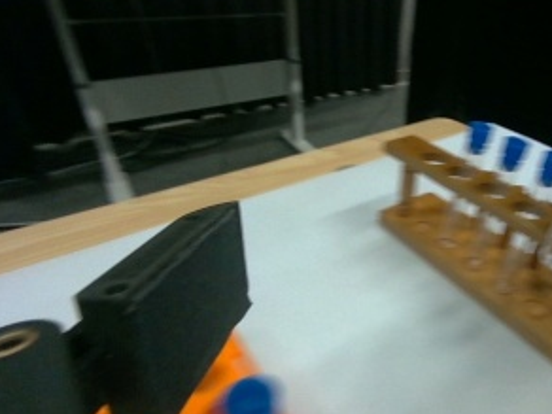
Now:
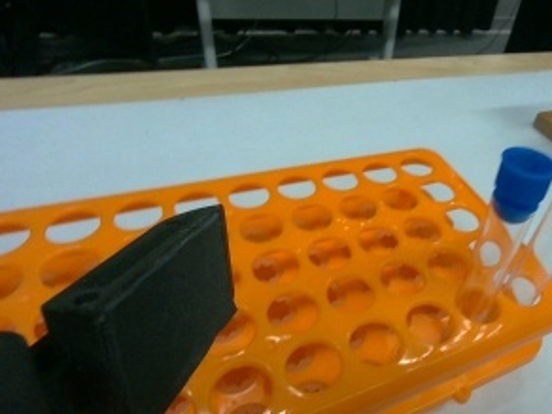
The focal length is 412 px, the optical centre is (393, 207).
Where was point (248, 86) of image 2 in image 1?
[76, 237]
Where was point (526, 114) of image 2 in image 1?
[370, 211]
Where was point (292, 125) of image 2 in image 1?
hidden
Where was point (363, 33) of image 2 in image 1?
[274, 106]
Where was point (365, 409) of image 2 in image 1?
out of view
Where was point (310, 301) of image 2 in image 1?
out of view
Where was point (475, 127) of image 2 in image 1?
[316, 240]
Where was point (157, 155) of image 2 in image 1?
out of view
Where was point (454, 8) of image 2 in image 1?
[359, 69]
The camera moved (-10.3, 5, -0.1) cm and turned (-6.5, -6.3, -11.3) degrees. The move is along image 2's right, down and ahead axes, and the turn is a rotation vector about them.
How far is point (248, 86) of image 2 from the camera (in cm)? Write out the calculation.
In image 1: (76, 237)
Lens distortion: small
Without the rotation = (76, 237) rotated by (6.5, 6.3, 11.3) degrees = (146, 136)
Parallax in x = 146 − 248 = -102 px
Pixels from centre = 146 − 393 = -247 px
Depth = (focal length × move right − pixels from centre × move ahead) ÷ parallax = (412 × (-10.3) − (-247) × (-0.1)) ÷ (-102) = (-4243.6 − 24.7) ÷ (-102) = -4268.3 ÷ (-102) = 41.8 cm
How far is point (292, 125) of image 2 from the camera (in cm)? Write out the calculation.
In image 1: hidden, so can't triangulate
Estimated depth ≈ 32.9 cm
